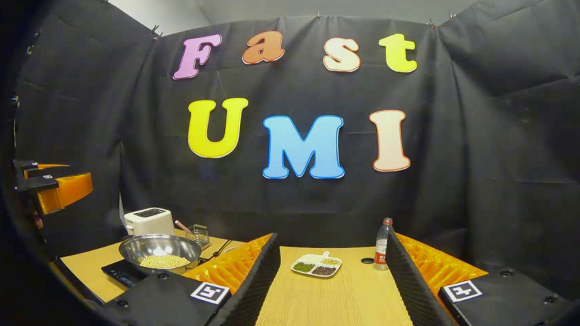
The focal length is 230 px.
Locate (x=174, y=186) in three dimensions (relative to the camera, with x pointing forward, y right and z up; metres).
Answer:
(1.002, -0.592, -0.145)

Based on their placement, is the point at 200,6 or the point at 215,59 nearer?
the point at 215,59

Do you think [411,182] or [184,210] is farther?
[184,210]

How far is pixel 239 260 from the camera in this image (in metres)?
0.116

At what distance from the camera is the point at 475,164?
626mm

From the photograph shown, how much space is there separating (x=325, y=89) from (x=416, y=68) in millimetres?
489

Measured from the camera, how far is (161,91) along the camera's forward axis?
40.36 inches

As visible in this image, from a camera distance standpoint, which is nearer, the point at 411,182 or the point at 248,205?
the point at 411,182

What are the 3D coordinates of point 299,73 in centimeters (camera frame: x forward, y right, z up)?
(97.6, 3.1, 48.4)

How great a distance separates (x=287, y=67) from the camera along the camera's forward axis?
99.0 cm

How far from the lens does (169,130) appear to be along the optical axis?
1.014m

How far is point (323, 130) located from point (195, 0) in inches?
88.63

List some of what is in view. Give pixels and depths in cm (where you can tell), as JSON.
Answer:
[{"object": "plastic bottle", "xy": [380, 244], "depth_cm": 63.5}, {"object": "white toaster", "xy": [148, 220]}, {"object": "cooktop", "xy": [120, 273]}]

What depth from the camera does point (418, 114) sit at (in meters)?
0.847

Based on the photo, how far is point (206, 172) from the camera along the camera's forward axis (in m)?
1.014

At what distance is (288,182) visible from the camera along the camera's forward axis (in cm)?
95.7

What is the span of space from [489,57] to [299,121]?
35.43 inches

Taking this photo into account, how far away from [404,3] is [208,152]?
2052 mm
